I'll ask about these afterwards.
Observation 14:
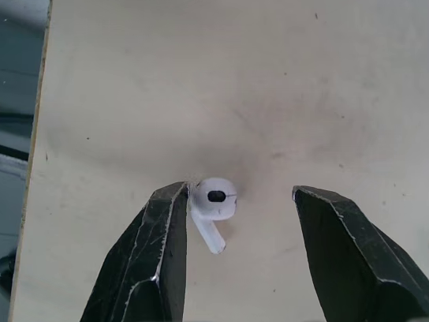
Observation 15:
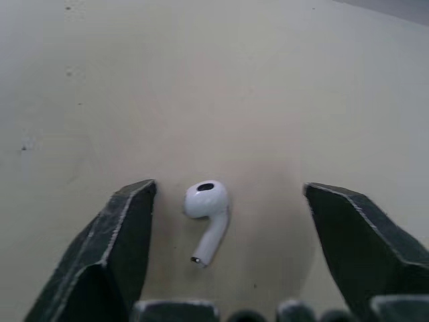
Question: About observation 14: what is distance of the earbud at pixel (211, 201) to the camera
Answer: About 11.1 centimeters from the camera.

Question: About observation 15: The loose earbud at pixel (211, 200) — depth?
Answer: It's 10.6 centimeters away.

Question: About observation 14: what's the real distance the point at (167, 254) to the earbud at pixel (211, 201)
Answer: Close to 4.7 centimeters.

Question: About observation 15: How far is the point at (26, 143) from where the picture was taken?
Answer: 11.8 centimeters or so.

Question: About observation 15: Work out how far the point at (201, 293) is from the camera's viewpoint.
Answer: Roughly 10.2 centimeters.

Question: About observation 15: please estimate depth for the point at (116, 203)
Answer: Around 7.3 centimeters.

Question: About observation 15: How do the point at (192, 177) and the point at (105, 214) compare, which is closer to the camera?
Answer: the point at (105, 214)

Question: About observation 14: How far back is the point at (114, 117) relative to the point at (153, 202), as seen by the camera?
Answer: 2.9 centimeters, approximately.

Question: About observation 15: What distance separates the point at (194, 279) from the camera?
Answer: The depth is 10.4 centimeters.

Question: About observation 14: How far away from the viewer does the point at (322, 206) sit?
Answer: Close to 7.9 centimeters.

